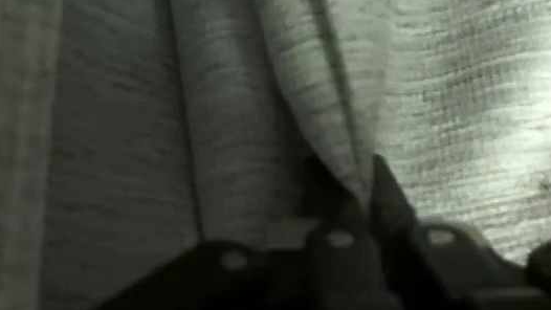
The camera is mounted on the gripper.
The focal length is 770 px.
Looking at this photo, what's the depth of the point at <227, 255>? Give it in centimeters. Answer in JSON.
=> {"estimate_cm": 12.2}
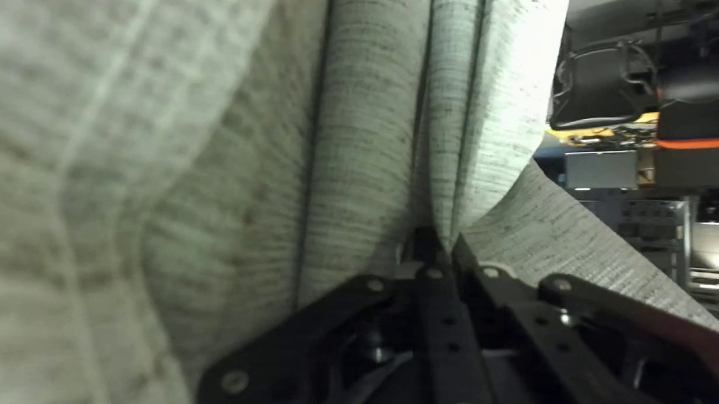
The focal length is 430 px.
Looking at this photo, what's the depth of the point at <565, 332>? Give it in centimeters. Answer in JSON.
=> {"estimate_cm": 9.4}
